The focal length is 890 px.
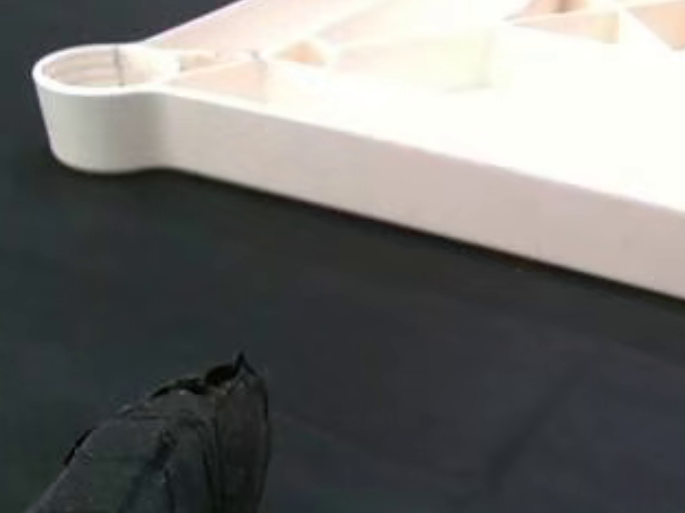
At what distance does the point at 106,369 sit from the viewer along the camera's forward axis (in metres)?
0.268

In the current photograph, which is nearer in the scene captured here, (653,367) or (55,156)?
(653,367)

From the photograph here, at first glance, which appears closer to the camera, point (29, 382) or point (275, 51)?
point (29, 382)

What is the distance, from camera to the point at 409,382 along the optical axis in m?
0.262

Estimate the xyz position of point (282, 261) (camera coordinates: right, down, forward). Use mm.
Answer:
(-20, 2, 319)

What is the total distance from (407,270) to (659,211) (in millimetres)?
91

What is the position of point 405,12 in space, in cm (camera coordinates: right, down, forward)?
(3.7, -13.9, 50.9)

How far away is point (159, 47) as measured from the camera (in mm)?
405

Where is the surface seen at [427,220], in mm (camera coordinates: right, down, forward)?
(33, -14, 336)

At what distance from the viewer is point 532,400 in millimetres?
255

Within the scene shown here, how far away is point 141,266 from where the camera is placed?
316 mm

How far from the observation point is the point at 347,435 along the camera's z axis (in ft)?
0.798

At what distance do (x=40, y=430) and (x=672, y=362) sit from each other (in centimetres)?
18.5

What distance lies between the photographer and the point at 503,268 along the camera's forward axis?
31.7cm

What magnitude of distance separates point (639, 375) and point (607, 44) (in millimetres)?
248

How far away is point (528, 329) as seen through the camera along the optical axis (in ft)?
0.935

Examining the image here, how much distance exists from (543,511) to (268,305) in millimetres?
118

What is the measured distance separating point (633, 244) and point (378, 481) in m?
0.136

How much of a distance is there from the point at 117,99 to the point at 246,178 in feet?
0.185

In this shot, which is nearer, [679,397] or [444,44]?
[679,397]

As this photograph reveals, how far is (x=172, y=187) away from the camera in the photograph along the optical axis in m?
0.365
